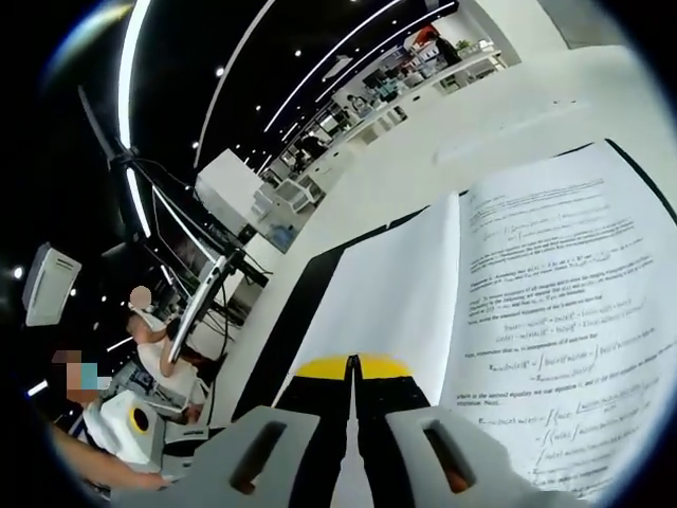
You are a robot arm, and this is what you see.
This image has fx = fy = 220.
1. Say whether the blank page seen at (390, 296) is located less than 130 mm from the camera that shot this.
no
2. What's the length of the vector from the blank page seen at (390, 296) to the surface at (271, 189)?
about 3811 mm
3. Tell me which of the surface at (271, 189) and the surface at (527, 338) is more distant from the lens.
the surface at (271, 189)
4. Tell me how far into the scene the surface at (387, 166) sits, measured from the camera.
about 478 mm
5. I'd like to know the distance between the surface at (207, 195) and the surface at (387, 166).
about 4586 mm
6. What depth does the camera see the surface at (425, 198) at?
about 269 mm
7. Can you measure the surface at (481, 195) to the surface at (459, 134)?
about 241 mm
